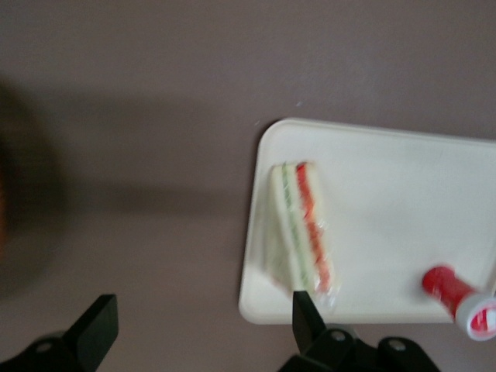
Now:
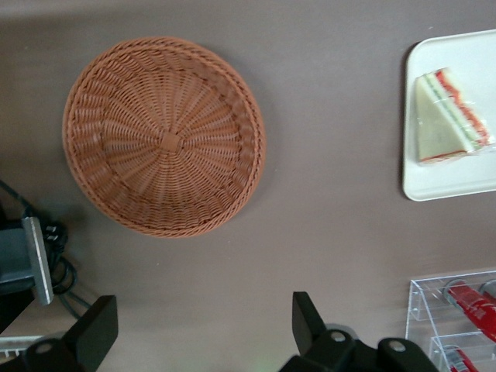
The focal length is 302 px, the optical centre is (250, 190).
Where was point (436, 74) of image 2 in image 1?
[298, 167]
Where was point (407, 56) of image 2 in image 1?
[262, 133]
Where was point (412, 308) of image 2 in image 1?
out of view
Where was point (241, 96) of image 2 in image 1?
out of view
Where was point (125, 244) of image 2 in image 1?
out of view
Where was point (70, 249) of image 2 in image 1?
out of view
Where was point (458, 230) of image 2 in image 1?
hidden
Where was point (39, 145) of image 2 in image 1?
out of view
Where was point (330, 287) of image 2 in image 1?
out of view
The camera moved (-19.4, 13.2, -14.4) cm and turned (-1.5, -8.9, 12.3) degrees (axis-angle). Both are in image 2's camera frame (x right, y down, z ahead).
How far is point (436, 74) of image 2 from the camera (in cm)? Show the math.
Match in image 1: (298, 167)
Lens distortion: small
Without the rotation = (298, 167) rotated by (1.5, 8.9, -12.3) degrees = (340, 143)
Shift in x = 340 − 436 = -96 px
Pixels from centre = 340 − 250 = 90 px
Depth = (focal length × move right − pixels from centre × move ahead) / shift = (302 × (-19.4) − 90 × (-14.4)) / (-96) = (-5858.8 − (-1296)) / (-96) = -4562.8 / (-96) = 47.5 cm
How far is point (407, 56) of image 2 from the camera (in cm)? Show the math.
Match in image 1: (262, 133)
Lens distortion: small
Without the rotation = (262, 133) rotated by (1.5, 8.9, -12.3) degrees = (296, 118)
Shift in x = 296 − 407 = -111 px
Pixels from centre = 296 − 250 = 46 px
Depth = (focal length × move right − pixels from centre × move ahead) / shift = (302 × (-19.4) − 46 × (-14.4)) / (-111) = (-5858.8 − (-662.4)) / (-111) = -5196.4 / (-111) = 46.8 cm
